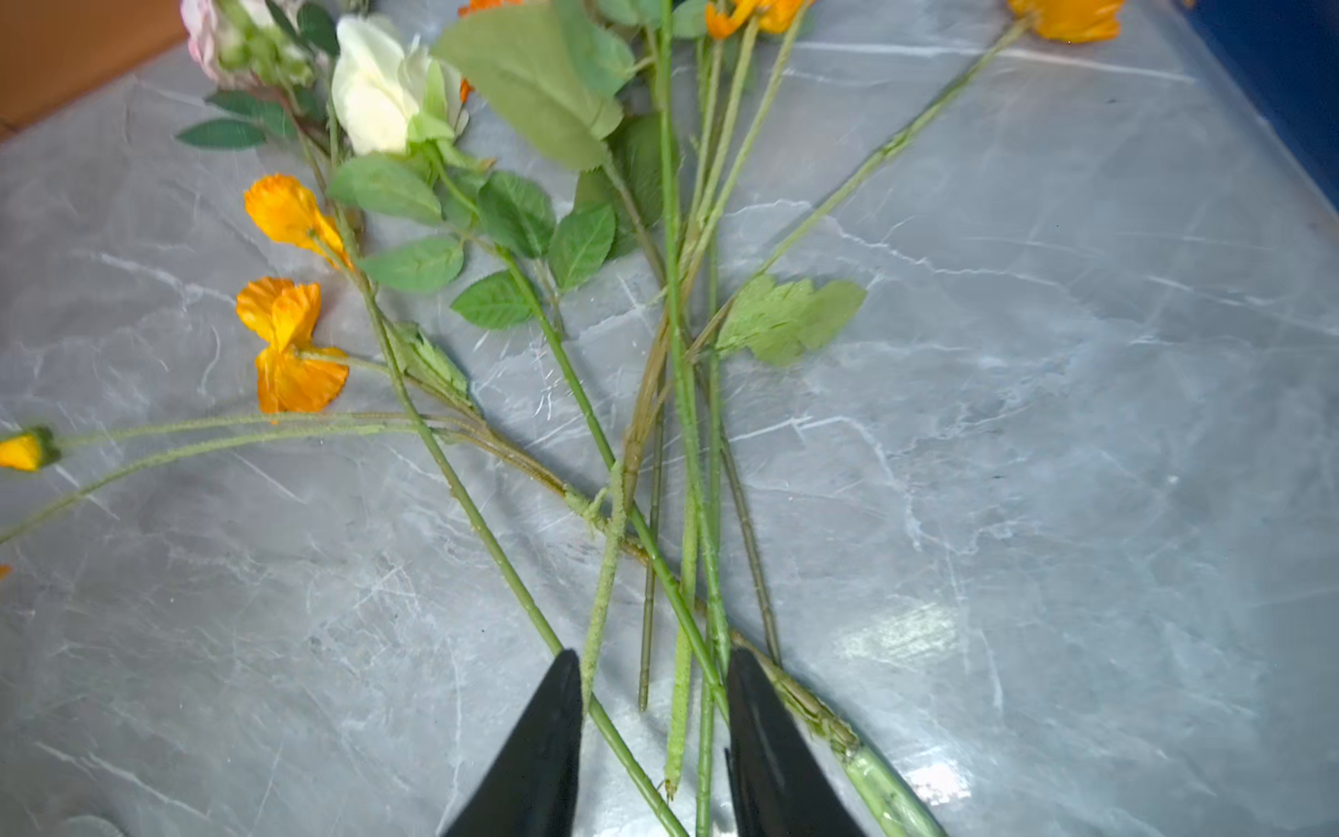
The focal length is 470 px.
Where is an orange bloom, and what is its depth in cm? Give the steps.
Position in the image: (300, 385)
Opposite edges: (277, 278), (310, 412)
Size in the image = √((310 − 277)² + (412 − 278)²) = 138 px
Physical size ≈ 7.3 cm
Depth = focal length × physical size / size in the image = 470 × 7.3 / 138 = 24.9 cm
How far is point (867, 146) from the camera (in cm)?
23.8
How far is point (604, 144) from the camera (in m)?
0.23
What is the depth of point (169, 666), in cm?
25.2
